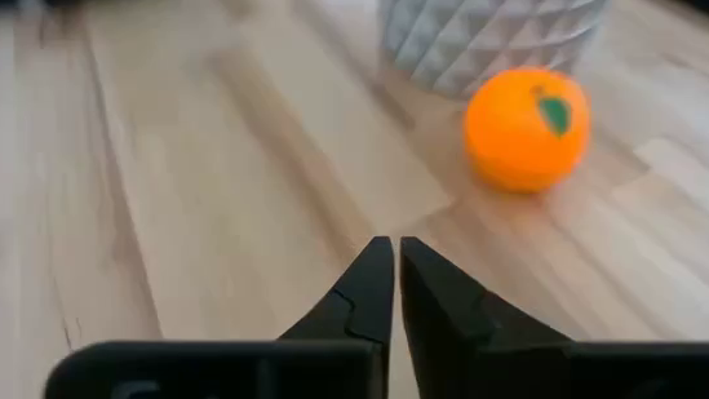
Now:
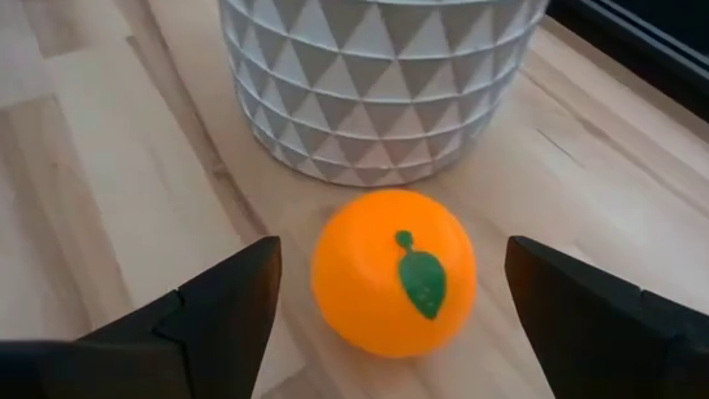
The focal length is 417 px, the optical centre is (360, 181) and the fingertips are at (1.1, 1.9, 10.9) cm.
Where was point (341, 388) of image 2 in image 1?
[482, 215]
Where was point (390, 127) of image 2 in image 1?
[513, 37]
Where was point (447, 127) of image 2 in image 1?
[556, 38]
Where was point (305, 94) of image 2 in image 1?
[452, 13]
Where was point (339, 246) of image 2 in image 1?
[488, 105]
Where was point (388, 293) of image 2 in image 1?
[529, 122]
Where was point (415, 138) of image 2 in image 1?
[530, 47]
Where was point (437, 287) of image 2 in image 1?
[564, 115]
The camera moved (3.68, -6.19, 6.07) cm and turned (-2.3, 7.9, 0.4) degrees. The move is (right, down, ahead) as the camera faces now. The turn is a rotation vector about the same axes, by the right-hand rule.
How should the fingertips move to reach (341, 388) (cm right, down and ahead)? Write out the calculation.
Same point in image 1: (482, 215)
Lens distortion: small
Without the rotation = (482, 215) rotated by (2.3, -7.9, -0.4) degrees = (422, 197)
Disparity in y = 197 - 388 = -191 px
Pixels from centre = 197 - 181 = 16 px
Depth = (focal length * move down - pixels from centre * move ahead) / disparity = (417 * (-6.19) - 16 * 6.07) / (-191) = (-2581.23 - 97.12) / (-191) = -2678.35 / (-191) = 14.0 cm
Right of the camera = (x - centre x) * depth / focal length = (341 - 360) * 14.0 / 417 = -0.6 cm
Down from the camera = (y - centre y) * depth / focal length = (388 - 181) * 14.0 / 417 = 6.9 cm
Offset = (right, down, depth) - fingertips = (-0.6, 6.9, 14.0) - (1.1, 1.9, 10.9) = (-1.7, 5.0, 3.1) cm
Would closing now pinch that exact spot? no
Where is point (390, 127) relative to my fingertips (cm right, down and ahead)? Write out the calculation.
Same point in image 1: (513, 37)
Lens distortion: small
Without the rotation = (513, 37) rotated by (2.3, -7.9, -0.4) degrees = (451, 23)
Disparity in y = 23 - 127 = -104 px
Pixels from centre = 23 - 181 = -158 px
Depth = (focal length * move down - pixels from centre * move ahead) / disparity = (417 * (-6.19) - (-158) * 6.07) / (-104) = (-2581.23 - (-959.06)) / (-104) = -1622.17 / (-104) = 15.6 cm
Right of the camera = (x - centre x) * depth / focal length = (390 - 360) * 15.6 / 417 = 1.1 cm
Down from the camera = (y - centre y) * depth / focal length = (127 - 181) * 15.6 / 417 = -2.0 cm
Offset = (right, down, depth) - fingertips = (1.1, -2.0, 15.6) - (1.1, 1.9, 10.9) = (0.0, -3.9, 4.7) cm
Would closing now pinch that exact spot? no
